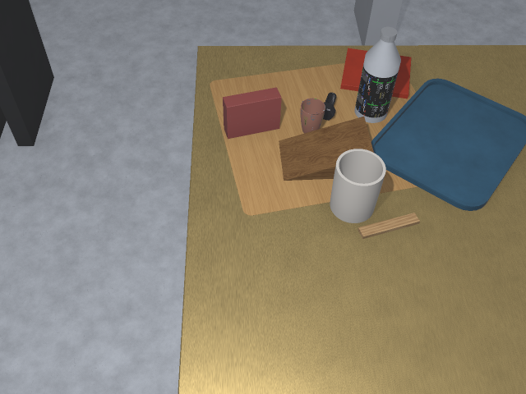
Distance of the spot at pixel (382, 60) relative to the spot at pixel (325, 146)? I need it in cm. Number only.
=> 19
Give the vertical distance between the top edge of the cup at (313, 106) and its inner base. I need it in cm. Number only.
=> 6
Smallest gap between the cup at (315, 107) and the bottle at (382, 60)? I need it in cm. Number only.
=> 9
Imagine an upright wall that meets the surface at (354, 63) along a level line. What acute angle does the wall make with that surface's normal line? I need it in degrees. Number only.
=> 0
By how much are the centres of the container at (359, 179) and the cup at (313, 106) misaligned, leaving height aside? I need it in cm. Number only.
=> 21
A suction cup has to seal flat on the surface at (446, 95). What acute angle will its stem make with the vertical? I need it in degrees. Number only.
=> 0
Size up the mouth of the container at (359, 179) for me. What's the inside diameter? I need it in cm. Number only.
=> 8
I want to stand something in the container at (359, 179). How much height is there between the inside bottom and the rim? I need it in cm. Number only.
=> 10
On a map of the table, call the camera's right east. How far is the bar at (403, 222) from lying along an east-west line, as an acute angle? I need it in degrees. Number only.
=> 18
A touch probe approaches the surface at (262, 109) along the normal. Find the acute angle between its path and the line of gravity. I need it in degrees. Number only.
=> 90
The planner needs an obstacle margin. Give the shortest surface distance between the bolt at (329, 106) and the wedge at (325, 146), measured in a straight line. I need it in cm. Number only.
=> 5
